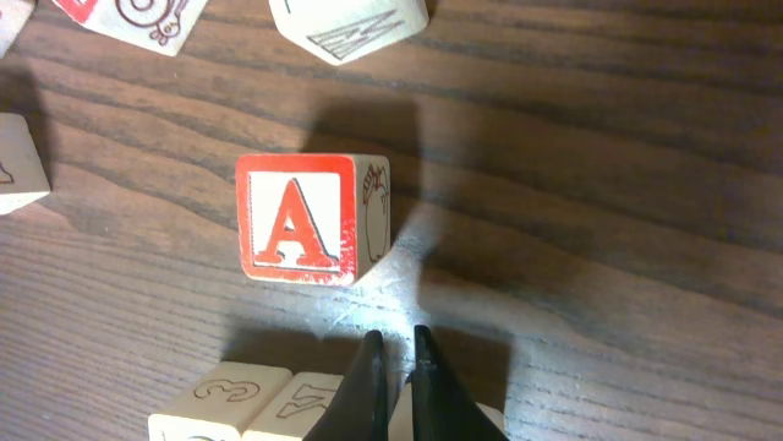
(1) image from the wrist: is it up or down to get on the cube seen at <344, 28>
Solution: up
(2) What's the hand-relative offset to the block seen at <313, 197> (centimetres)?
Solution: left: 1.6, up: 3.9, forward: 1.0
(3) How far forward of the tool tip is the cube seen at <344, 28>, along the tool axis (centimetres)? Digits only.
Solution: 2.7
